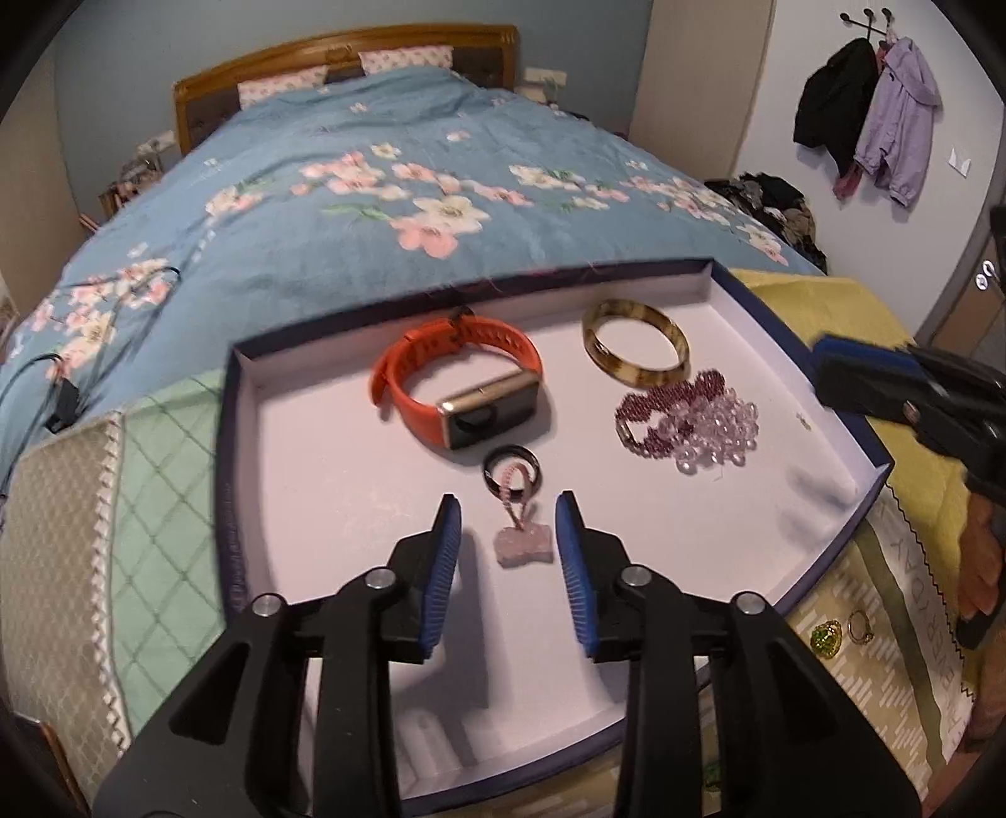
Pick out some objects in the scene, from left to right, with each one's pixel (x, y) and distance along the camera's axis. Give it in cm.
- floral blue bedspread: [307, 203]; 38.4 cm
- white shallow box: [317, 486]; 13.8 cm
- orange smartwatch: [486, 410]; 14.5 cm
- black ring: [496, 455]; 15.2 cm
- pink stone pendant: [514, 547]; 12.9 cm
- brown bangle: [632, 375]; 18.2 cm
- beaded bracelet: [705, 420]; 17.2 cm

